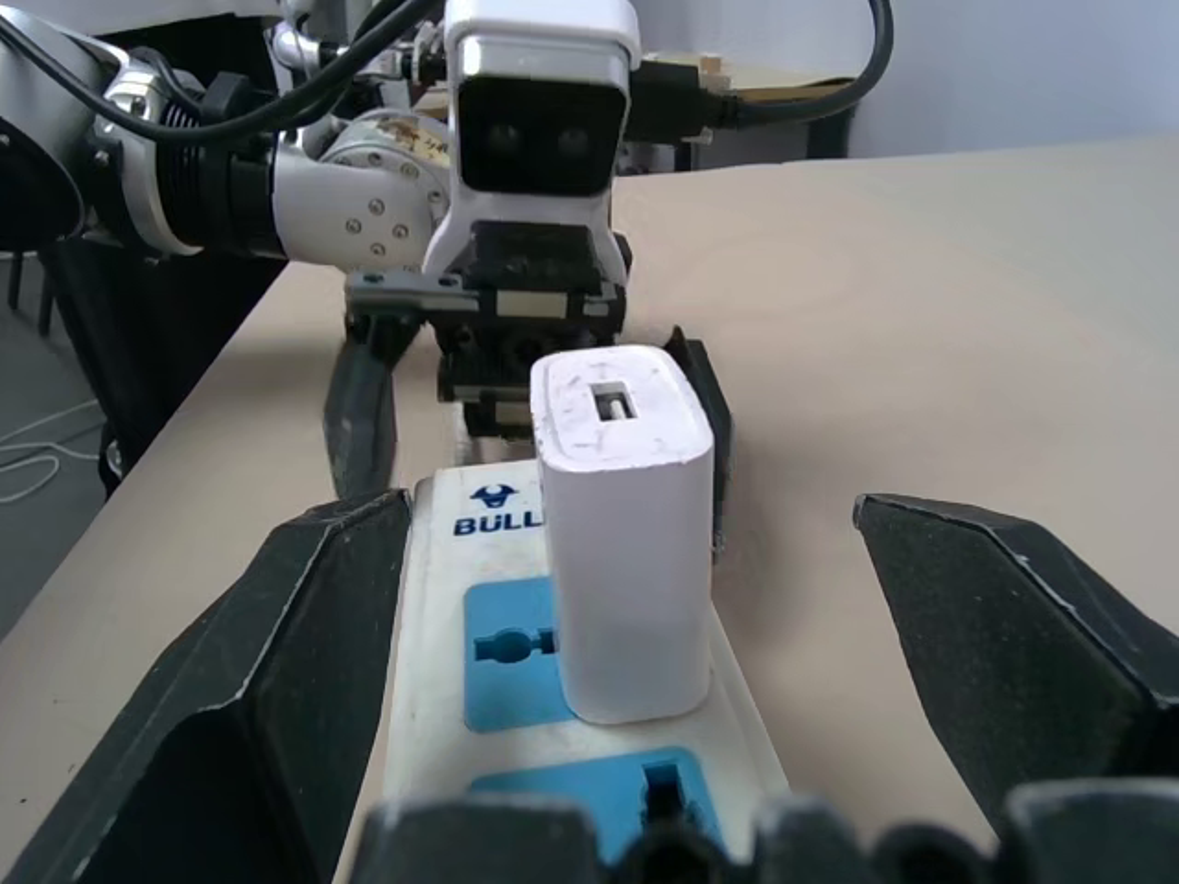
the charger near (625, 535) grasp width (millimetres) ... 21
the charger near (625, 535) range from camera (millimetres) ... 90
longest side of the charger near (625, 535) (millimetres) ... 60
